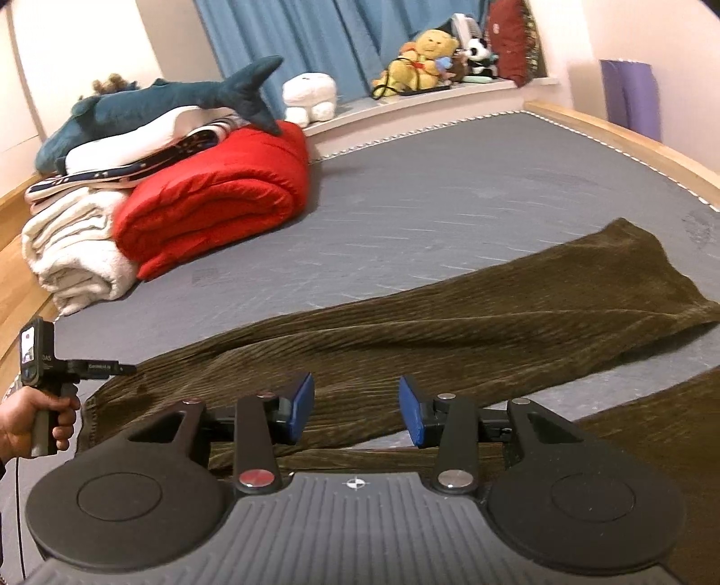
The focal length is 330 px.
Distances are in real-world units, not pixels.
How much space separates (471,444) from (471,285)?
13.01 inches

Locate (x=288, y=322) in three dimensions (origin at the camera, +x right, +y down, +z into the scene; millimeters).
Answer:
(-83, 24, 402)

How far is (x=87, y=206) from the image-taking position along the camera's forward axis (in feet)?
2.571

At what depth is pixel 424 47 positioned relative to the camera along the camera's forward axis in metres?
1.065

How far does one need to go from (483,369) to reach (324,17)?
6.322 ft

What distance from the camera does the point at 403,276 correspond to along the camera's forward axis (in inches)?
18.82

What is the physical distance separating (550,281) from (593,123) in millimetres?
701

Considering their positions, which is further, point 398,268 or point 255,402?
point 398,268

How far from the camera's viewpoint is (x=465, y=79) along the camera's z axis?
1111 mm

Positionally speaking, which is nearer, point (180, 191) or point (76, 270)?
point (180, 191)

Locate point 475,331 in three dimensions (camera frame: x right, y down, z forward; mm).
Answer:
(111, 27, 304)

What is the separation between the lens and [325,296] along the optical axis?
50.8 centimetres

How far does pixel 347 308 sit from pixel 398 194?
0.422 m

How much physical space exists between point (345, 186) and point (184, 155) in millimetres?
465

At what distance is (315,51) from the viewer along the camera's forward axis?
1.455m

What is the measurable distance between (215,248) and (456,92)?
98.9 cm

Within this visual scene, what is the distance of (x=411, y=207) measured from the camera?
64.9 cm

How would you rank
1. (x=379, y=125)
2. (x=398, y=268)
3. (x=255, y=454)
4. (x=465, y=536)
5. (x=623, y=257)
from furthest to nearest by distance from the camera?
(x=379, y=125)
(x=398, y=268)
(x=623, y=257)
(x=255, y=454)
(x=465, y=536)

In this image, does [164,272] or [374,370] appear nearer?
[374,370]

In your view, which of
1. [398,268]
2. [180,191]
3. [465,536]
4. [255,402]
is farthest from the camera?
[180,191]

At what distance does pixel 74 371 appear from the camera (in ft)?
1.018

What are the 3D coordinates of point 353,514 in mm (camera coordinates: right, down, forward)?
(-1, 36, 49)

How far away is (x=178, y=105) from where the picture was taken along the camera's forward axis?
0.778 meters
